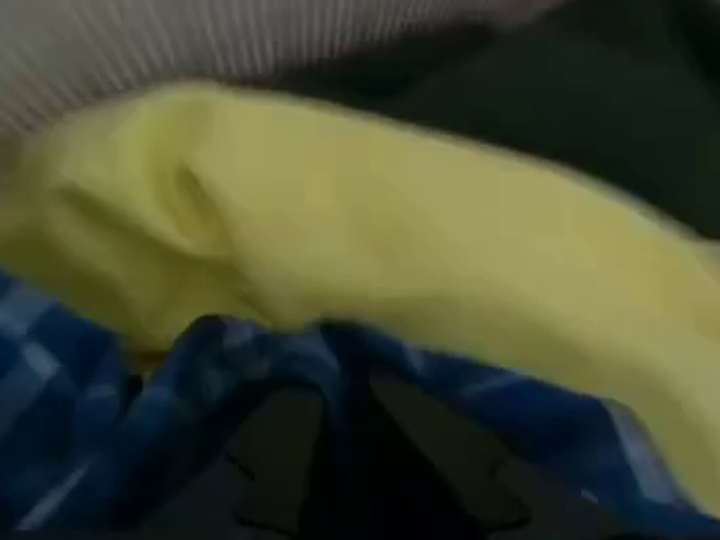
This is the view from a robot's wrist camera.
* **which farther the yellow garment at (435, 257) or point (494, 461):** The yellow garment at (435, 257).
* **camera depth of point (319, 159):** 138 mm.
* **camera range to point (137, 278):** 138 mm.
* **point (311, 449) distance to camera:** 76 mm.
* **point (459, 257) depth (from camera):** 137 mm.
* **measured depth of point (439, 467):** 72 mm.
